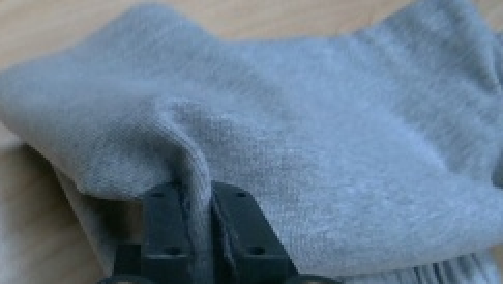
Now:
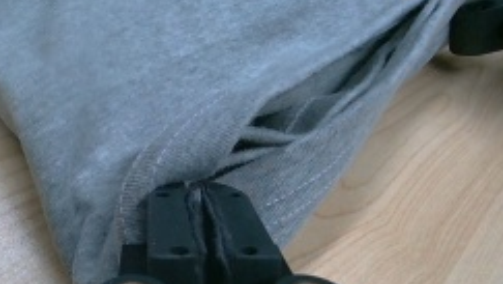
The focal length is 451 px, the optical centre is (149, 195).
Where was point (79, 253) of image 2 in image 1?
out of view
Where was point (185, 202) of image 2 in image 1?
on the gripper
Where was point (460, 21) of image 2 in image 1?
moved
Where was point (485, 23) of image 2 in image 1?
moved
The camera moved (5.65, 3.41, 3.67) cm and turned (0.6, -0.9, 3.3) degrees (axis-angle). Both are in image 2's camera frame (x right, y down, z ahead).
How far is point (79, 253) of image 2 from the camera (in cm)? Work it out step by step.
In image 1: out of view, so can't triangulate
Depth ≈ 10.2 cm
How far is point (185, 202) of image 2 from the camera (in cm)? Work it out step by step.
In image 1: it moves with the camera, so can't triangulate
Depth ≈ 9.8 cm
